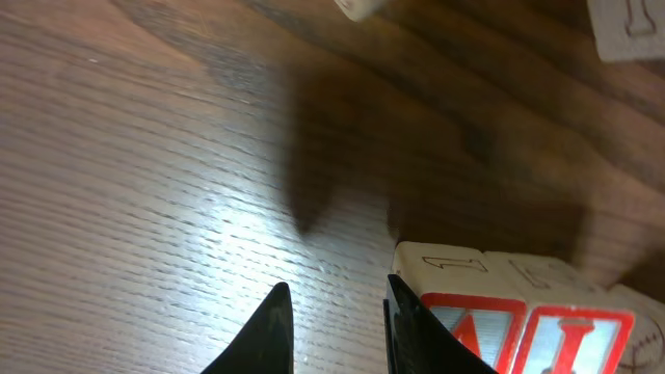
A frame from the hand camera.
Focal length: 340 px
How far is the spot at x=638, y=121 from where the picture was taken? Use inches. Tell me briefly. The camera is 4.2 inches from the spot at x=638, y=121.
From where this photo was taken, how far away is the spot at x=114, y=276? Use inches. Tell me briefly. Estimated at 4.6 inches.
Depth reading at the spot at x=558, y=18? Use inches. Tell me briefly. That's 3.8 inches.
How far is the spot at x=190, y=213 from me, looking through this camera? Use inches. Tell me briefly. Looks like 4.4 inches.
